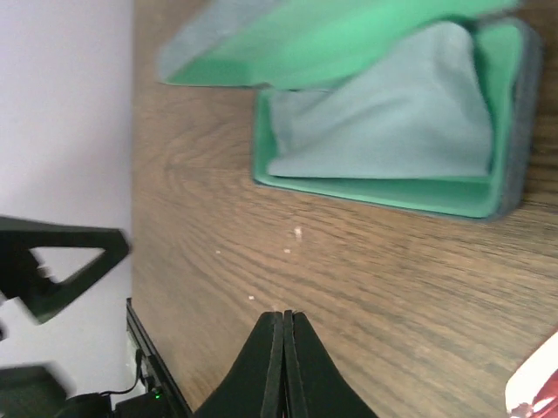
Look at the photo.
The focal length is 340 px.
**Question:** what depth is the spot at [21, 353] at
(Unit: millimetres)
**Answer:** The depth is 626 mm.

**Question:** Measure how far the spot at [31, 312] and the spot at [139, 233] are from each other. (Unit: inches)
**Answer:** Roughly 16.7 in in a straight line.

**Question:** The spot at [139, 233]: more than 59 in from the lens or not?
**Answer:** Nope

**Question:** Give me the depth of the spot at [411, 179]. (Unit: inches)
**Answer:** 5.9 in from the camera.

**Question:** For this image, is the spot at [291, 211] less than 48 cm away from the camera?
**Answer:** Yep

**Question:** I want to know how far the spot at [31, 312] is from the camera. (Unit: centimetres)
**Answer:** Roughly 19.3 cm from the viewpoint.

